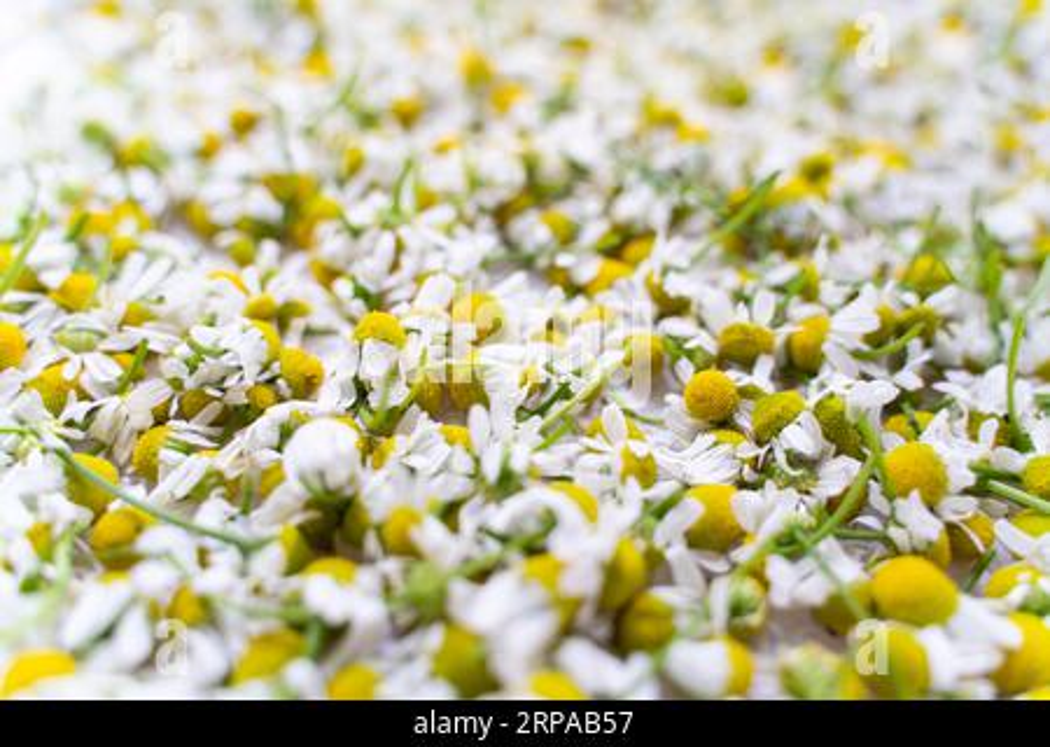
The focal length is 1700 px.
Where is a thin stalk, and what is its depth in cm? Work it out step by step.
Position in the image: (162, 512)
Endpoints: (54, 451), (257, 549)
Apparent span = sqrt((257 - 54)^2 + (549 - 451)^2) = 225 px
Actual span: about 1.9 cm
Distance from the camera = focal length * actual span / apparent span = 1700 * 1.9 / 225 = 14.4 cm
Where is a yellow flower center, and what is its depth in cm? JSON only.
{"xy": [267, 654], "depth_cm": 13.9}
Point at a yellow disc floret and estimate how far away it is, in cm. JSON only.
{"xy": [913, 591], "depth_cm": 14.4}
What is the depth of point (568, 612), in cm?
13.9
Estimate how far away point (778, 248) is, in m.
0.19
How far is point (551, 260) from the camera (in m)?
0.19
